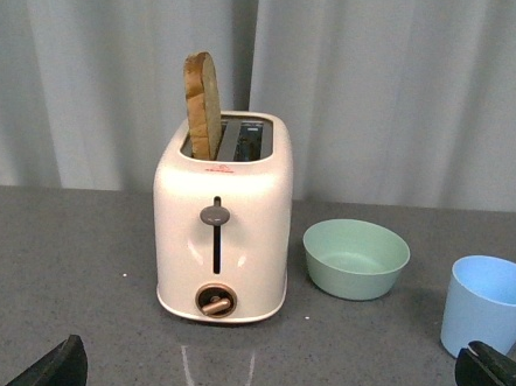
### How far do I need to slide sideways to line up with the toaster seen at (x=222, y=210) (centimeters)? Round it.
1 cm to the left

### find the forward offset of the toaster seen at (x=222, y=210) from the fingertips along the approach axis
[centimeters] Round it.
roughly 27 cm

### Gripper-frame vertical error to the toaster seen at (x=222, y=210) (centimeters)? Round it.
9 cm down

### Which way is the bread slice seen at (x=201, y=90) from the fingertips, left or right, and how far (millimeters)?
31 mm to the left

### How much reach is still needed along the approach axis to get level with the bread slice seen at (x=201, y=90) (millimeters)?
roughly 364 mm

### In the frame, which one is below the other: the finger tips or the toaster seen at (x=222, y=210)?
the finger tips

